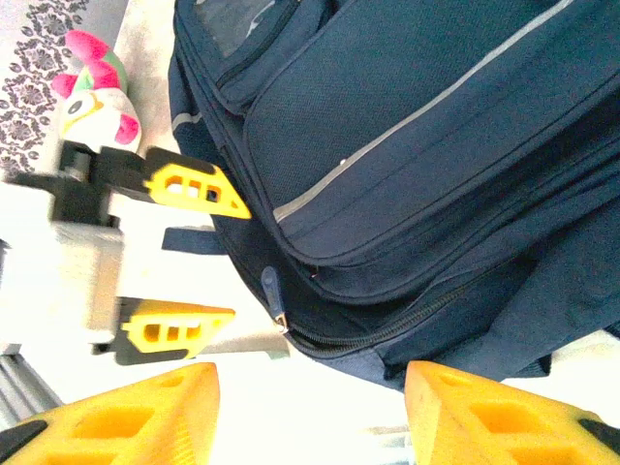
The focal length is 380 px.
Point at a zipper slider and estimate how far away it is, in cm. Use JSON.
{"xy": [269, 280], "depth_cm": 22.7}
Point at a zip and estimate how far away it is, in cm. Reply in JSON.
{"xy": [250, 58], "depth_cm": 31.3}
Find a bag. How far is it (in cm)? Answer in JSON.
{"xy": [418, 150], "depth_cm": 19.7}
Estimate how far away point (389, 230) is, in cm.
19.6
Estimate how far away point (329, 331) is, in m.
0.21
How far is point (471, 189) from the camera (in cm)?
17.9
